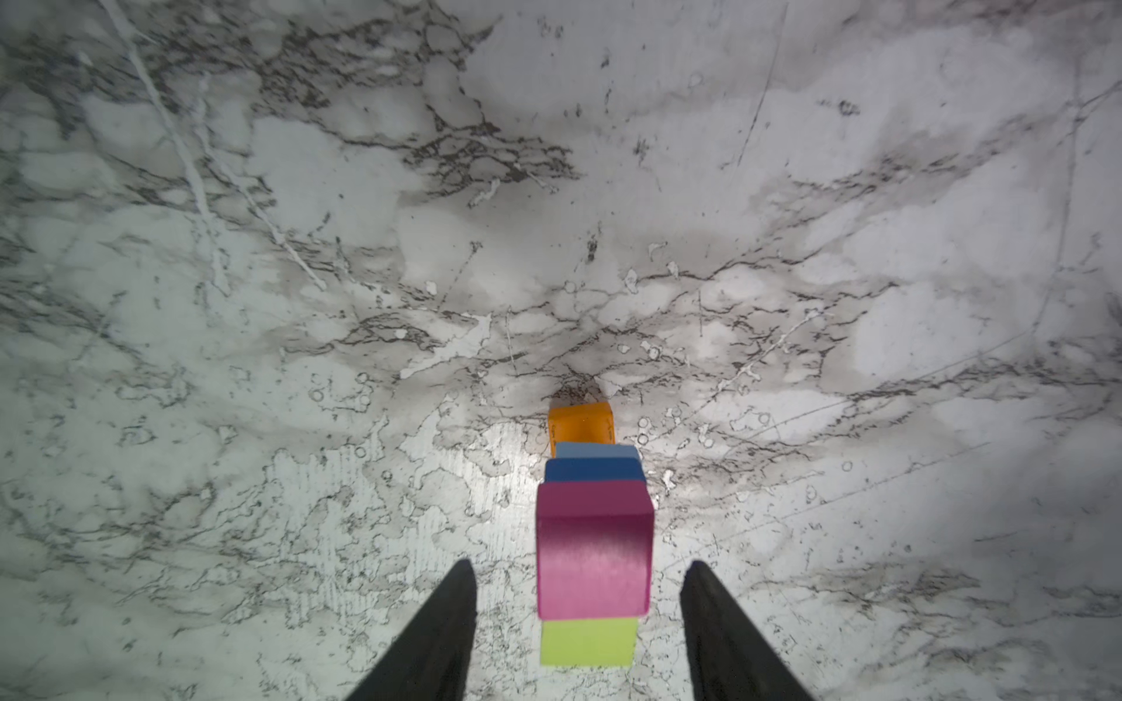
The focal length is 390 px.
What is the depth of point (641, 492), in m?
0.107
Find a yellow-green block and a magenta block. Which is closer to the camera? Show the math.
Yellow-green block: at (598, 641), depth: about 12.5 cm
Magenta block: at (594, 517), depth: about 9.7 cm
Depths: 9.7 < 12.5
Closer: magenta block
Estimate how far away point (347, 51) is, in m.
0.145
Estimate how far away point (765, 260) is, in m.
0.173
